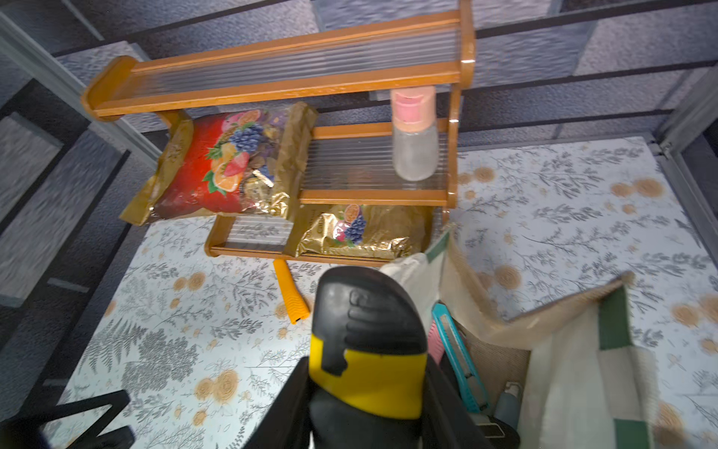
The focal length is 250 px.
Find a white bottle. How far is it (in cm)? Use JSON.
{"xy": [415, 134], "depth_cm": 30.1}
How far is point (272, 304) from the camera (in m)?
0.477
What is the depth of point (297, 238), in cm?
47.7
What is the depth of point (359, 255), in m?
0.459
